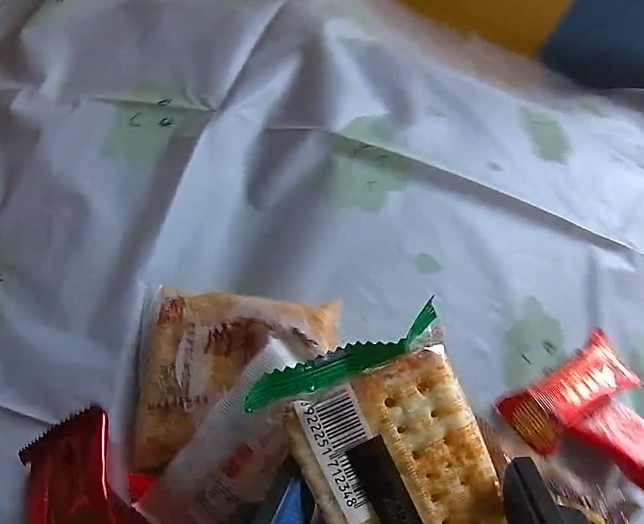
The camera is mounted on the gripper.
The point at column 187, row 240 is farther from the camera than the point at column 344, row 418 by 0.094 m.
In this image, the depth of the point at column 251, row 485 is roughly 0.121 m.
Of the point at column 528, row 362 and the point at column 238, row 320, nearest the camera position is the point at column 238, row 320.
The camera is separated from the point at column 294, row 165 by 0.231 m.
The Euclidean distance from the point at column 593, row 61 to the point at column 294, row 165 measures 0.739 m.
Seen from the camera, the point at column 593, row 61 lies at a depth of 0.673 m.
